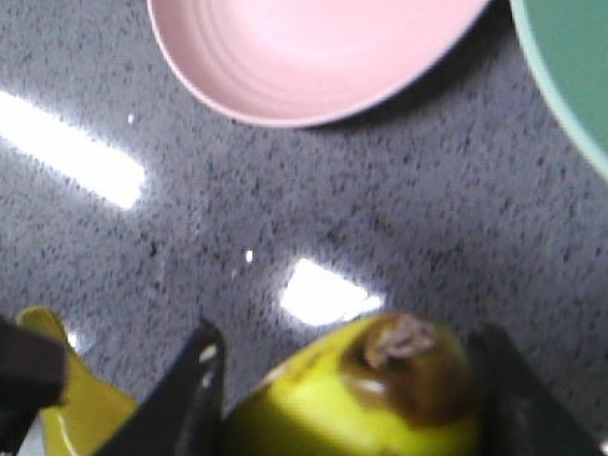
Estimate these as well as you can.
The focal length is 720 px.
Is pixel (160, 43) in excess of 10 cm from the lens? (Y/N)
Y
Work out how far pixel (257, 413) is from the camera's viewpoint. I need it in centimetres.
Approximately 8.9 cm
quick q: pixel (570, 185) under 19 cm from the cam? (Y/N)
N
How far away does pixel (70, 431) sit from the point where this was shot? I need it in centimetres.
Approximately 20.9 cm
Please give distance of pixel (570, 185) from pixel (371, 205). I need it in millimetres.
Approximately 80 mm
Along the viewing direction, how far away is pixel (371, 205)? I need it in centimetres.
Approximately 30.1 cm
